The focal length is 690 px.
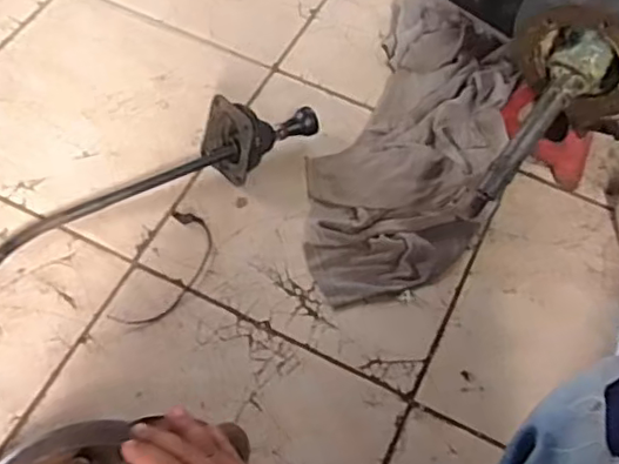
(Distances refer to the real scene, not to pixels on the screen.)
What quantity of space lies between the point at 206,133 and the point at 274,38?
0.775ft

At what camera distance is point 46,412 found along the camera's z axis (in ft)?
2.633

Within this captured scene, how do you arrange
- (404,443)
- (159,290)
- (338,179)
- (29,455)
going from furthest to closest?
(338,179) → (159,290) → (404,443) → (29,455)

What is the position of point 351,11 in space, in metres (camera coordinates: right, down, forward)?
(0.070, -0.370, 1.183)

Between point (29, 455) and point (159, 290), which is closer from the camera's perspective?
point (29, 455)

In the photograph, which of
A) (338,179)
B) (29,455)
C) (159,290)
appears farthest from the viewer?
(338,179)

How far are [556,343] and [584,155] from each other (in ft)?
0.969

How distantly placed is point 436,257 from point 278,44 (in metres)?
0.451

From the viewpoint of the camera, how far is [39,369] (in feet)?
2.724

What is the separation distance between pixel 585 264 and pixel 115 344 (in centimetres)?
63.3

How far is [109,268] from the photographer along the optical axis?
2.982 ft

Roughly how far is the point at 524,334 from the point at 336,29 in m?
0.584

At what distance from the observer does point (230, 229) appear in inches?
37.42

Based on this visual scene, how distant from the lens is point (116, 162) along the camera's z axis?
99.7cm

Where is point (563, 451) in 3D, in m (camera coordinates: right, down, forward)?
(0.162, 0.141, 0.443)

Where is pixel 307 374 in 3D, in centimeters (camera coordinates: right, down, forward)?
(-0.3, 17.6, 85.1)

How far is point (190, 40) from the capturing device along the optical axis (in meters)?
1.128

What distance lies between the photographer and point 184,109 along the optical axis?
1.049 metres

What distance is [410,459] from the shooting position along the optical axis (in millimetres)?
804

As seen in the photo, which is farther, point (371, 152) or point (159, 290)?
point (371, 152)

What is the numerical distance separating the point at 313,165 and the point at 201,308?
0.900 feet

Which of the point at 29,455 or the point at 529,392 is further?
the point at 529,392

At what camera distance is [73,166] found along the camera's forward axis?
988 millimetres
